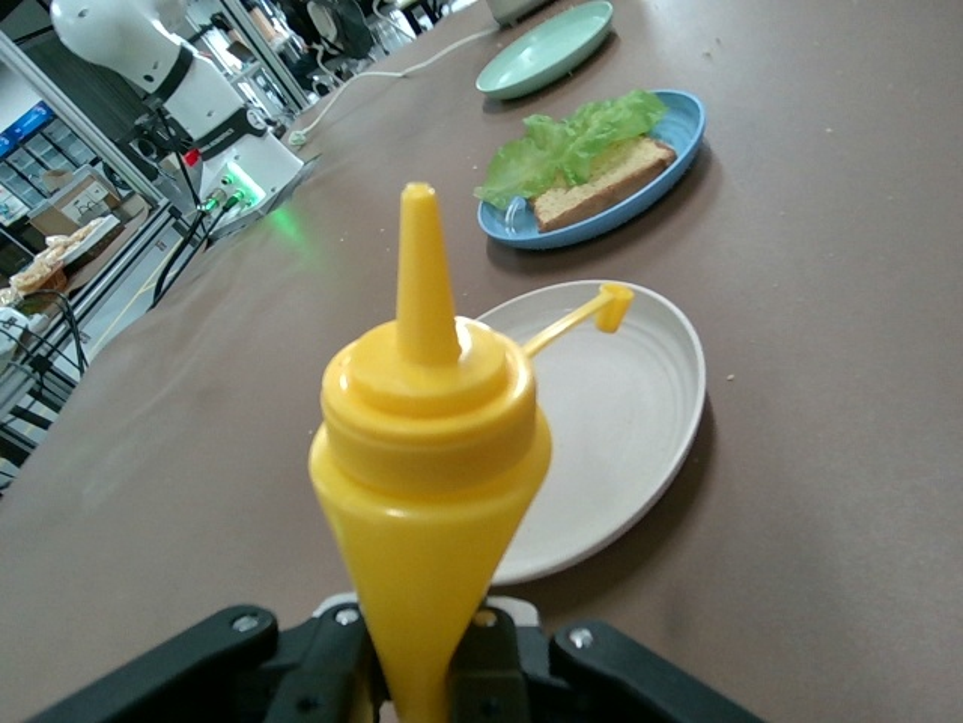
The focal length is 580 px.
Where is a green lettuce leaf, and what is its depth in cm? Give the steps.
Position in the image: (557, 151)
Opposite edges: (488, 172), (662, 114)
Apparent span = √((662 - 488)² + (172 - 114)²) = 183 px
Actual span ≈ 15.2 cm
Distance = focal length × actual span / apparent span = 580 × 15.2 / 183 = 48.2 cm
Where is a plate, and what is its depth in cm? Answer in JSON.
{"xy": [623, 392], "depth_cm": 31.3}
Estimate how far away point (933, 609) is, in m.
0.188
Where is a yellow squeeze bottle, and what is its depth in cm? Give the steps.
Position in the image: (432, 445)
Opposite edges: (323, 416), (531, 499)
Apparent span = √((531 - 323)² + (499 - 416)²) = 224 px
Actual span ≈ 3.7 cm
Distance = focal length × actual span / apparent span = 580 × 3.7 / 224 = 9.6 cm
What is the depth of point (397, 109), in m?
1.059
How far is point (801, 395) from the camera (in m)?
0.264
